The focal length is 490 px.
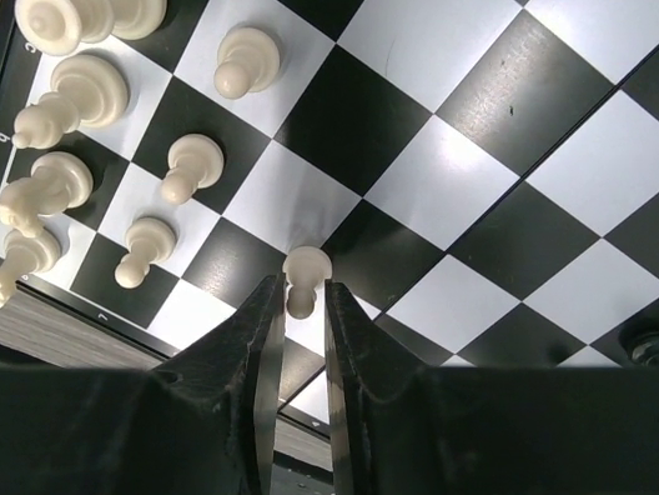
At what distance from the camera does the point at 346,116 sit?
131 millimetres

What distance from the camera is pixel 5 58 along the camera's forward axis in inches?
5.01

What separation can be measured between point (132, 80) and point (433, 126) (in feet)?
0.270

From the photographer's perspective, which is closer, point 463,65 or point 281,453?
point 463,65

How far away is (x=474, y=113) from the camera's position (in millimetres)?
128

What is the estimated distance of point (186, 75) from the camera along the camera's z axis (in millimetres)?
127

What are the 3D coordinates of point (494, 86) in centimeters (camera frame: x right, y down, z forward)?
(4.2, -4.1, 12.4)

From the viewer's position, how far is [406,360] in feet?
0.282

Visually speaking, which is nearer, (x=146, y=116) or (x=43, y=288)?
(x=146, y=116)

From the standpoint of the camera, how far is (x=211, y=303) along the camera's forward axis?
0.569 feet

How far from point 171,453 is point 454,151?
0.365 feet

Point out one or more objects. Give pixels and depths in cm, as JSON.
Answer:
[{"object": "white pawn", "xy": [307, 268], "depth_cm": 15.2}, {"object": "board", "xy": [497, 70], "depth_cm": 12.2}]

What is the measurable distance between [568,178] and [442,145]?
0.037m

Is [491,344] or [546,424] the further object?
[491,344]

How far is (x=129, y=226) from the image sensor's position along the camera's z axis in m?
0.157

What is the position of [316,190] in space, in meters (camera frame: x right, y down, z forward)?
(-0.004, -0.017, 0.144)

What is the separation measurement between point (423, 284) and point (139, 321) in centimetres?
10.5

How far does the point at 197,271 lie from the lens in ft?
0.543
